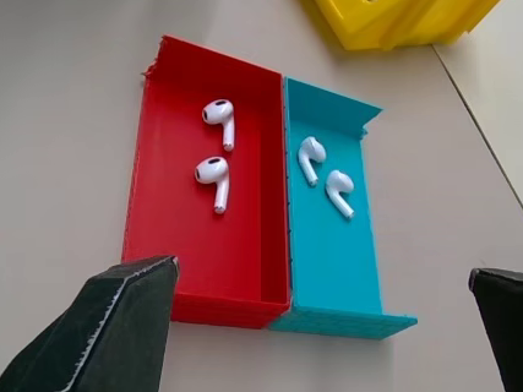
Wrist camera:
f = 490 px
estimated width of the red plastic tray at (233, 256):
8.0 cm
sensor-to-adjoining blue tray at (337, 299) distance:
27.1 cm
